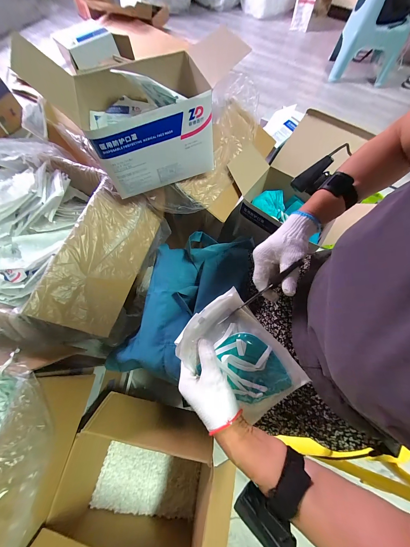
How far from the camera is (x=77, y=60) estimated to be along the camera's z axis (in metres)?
1.073

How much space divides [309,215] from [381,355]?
9.51 inches

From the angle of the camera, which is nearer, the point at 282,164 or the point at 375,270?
the point at 375,270

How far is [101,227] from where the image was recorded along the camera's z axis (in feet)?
1.767

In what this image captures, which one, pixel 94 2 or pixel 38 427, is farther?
pixel 94 2

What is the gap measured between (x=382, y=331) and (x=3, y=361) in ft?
2.045

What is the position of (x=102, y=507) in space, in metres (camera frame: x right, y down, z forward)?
(-0.328, 0.743, 0.658)

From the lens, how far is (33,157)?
0.588 meters

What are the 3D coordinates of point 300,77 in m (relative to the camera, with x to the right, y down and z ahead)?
(0.865, -1.778, 1.880)

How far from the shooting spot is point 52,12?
5.172ft

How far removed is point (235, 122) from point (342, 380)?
76.3 cm

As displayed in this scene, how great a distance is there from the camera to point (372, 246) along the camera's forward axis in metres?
0.205

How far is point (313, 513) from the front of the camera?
0.222 meters

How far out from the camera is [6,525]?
0.363 m

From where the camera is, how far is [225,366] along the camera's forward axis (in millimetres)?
317

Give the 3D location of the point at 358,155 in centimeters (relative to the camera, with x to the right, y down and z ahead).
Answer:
(25.6, -19.8, 34.8)

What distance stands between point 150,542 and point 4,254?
88.5cm

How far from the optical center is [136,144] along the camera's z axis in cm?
42.9

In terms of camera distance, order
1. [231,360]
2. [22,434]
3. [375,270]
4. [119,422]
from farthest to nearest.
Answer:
[119,422] > [22,434] > [231,360] > [375,270]

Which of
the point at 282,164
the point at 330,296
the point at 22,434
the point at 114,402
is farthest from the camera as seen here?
the point at 282,164

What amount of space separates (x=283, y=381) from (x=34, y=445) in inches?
18.34

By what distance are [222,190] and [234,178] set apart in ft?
0.222

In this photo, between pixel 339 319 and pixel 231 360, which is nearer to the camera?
pixel 339 319
